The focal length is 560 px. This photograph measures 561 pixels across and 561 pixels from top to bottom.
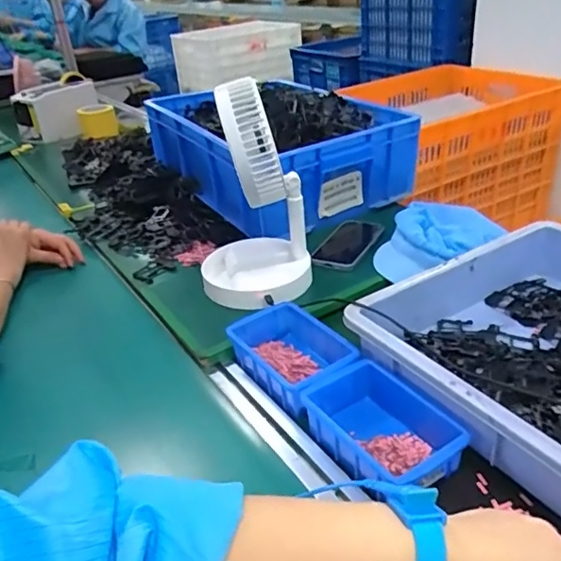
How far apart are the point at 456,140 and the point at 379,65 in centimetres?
83.0

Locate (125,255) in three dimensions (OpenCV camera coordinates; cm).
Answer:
(-26.4, -4.2, 94.3)

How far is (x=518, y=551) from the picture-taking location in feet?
1.118

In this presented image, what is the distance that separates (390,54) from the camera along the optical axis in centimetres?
188.1

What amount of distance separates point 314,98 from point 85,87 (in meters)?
0.869

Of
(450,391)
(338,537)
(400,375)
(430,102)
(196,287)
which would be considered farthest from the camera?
(430,102)

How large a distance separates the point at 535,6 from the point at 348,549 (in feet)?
5.454

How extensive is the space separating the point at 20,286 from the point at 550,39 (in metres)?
1.553

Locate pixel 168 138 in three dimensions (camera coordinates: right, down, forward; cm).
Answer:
(-24.1, -30.6, 119.6)

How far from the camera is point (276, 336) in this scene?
70.6 centimetres

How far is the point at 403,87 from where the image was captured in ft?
5.628

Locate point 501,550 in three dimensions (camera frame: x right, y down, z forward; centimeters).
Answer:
(13.5, 16.5, 34.1)

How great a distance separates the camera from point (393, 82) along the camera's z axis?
1695mm

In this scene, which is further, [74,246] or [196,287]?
[74,246]

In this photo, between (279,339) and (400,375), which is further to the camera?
(279,339)

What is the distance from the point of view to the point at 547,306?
696mm

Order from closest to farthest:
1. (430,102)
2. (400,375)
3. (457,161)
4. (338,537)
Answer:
(338,537)
(400,375)
(457,161)
(430,102)

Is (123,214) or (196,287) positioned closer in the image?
(196,287)

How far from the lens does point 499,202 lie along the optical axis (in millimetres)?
1479

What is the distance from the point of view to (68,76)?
1.646 metres

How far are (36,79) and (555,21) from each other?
1.580 m

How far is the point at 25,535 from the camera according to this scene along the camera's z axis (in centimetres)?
24.1

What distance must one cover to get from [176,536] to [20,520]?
0.242 ft
